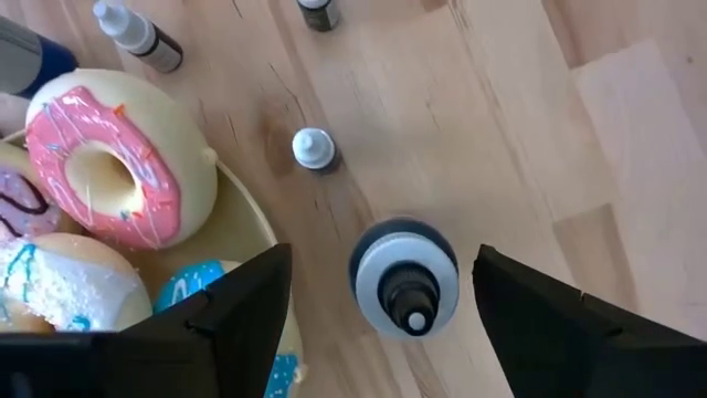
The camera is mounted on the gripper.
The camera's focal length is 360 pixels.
1. Work out how far the gripper fingertips are from the pink donut at [74, 122].
A. 5.2 in B. 3.4 in
A.
